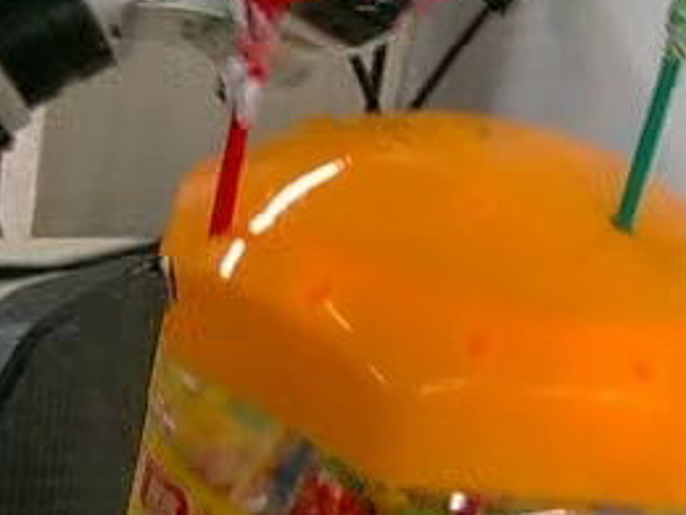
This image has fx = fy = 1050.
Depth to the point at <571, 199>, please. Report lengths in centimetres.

20.0 centimetres

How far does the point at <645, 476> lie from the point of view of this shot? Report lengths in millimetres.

176 millimetres

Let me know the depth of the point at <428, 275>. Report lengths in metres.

0.180 metres

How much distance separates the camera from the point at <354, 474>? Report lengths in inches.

7.1 inches

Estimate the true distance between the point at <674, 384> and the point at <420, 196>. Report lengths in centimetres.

5.9 centimetres

